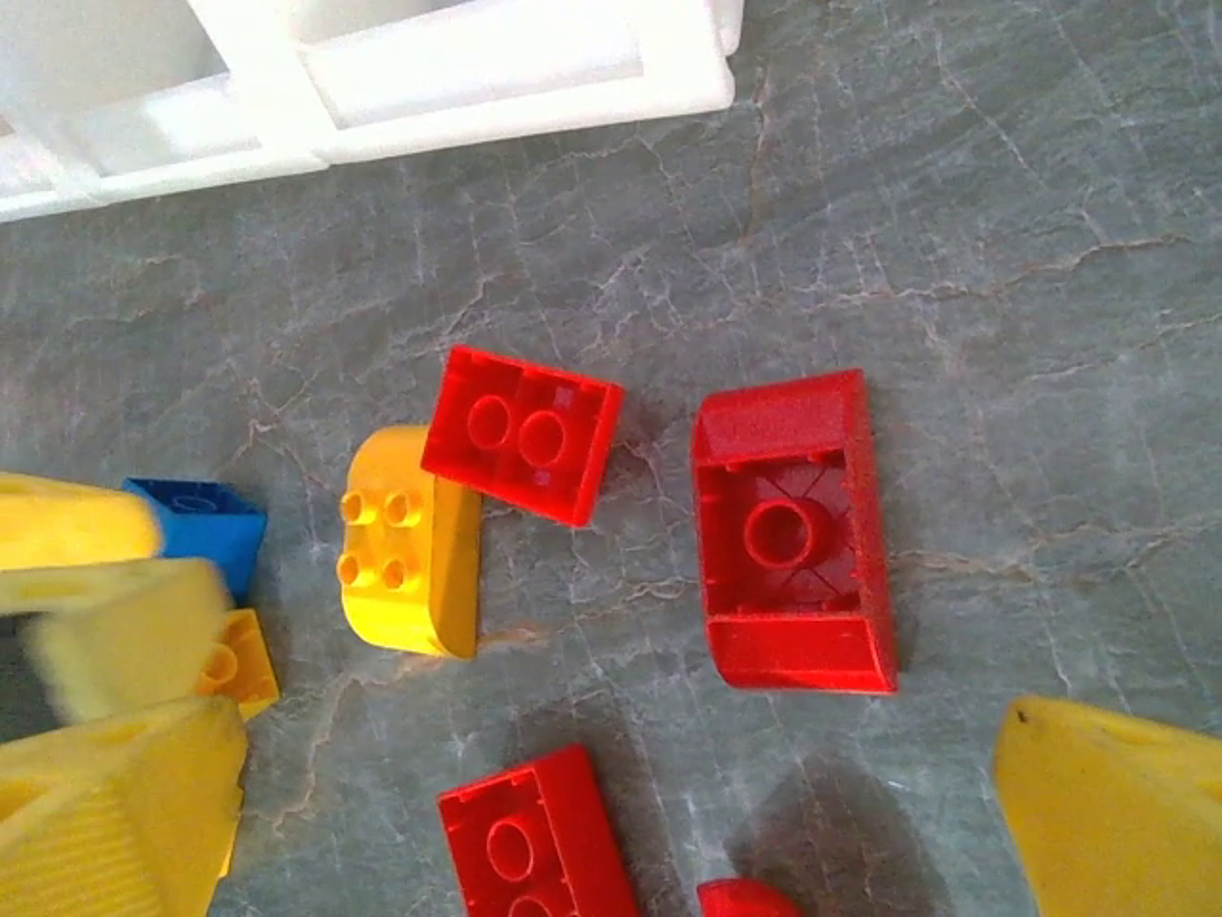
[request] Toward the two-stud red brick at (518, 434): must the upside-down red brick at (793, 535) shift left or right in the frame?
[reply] Left.
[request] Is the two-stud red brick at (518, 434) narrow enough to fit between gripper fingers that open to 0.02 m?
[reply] No.
